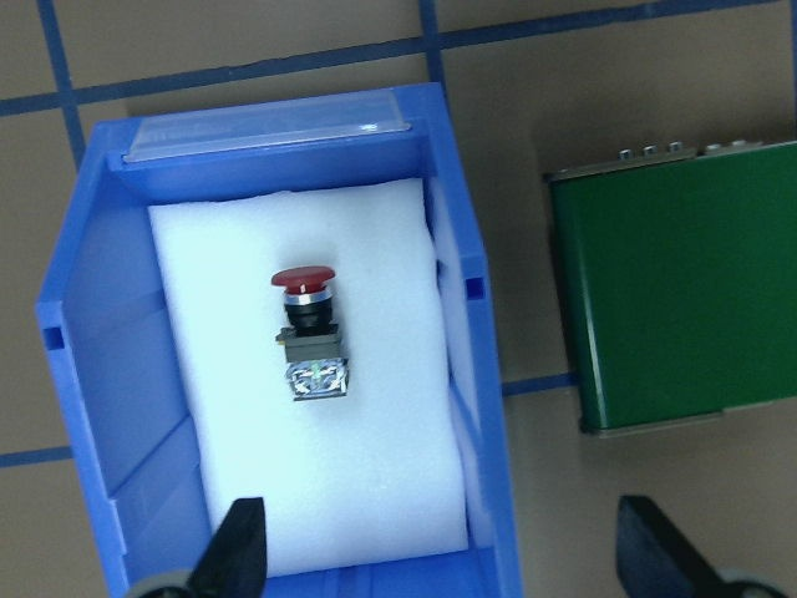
### How far do I need to slide sideways to line up with the white foam at (355, 474) in centimeters? No need to be exact. Tell me briefly.
Roughly 4 cm left for the white foam at (355, 474).

### How far do I need to slide sideways to line up with the red button at (305, 279) in centimeters? No need to be exact. Tell me briefly.
Roughly 7 cm left for the red button at (305, 279).

### Depth to the white foam at (355, 474), please. (in centimeters) No need to be exact. Tell me briefly.
Maybe 38 cm.

### Forward gap along the tool axis between gripper tips and the red button at (305, 279) in centimeters? No need to be exact. Tell me briefly.
About 18 cm.

### you need to point at the red button at (305, 279) - up or down in your camera picture? Tell me briefly.
Up, in the image.

